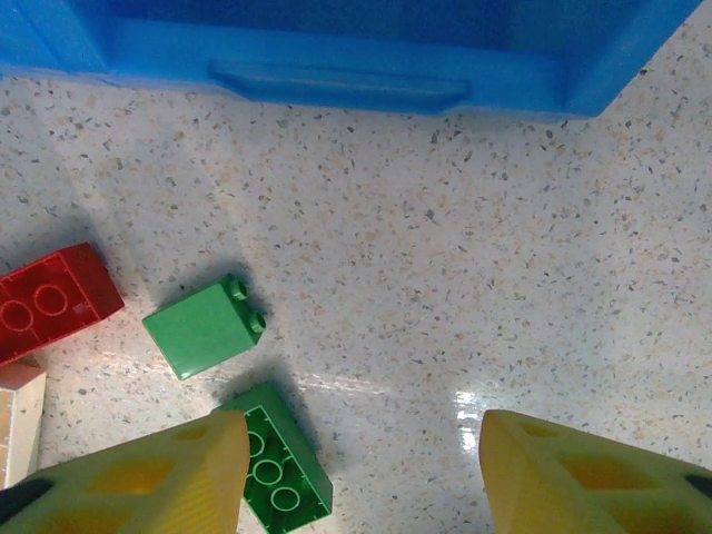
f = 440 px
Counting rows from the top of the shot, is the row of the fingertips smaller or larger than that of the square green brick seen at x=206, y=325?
Larger
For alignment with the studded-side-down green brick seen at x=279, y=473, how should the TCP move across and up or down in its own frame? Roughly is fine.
0.04 meters left, 0.09 meters down
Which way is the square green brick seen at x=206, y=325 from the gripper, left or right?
Left
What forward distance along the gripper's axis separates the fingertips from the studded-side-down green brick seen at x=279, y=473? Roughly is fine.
0.06 meters
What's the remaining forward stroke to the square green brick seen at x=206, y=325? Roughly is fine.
0.08 meters
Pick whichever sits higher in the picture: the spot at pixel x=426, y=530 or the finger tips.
The finger tips
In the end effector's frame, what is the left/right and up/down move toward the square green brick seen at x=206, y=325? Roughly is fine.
0.06 meters left, 0.03 meters down
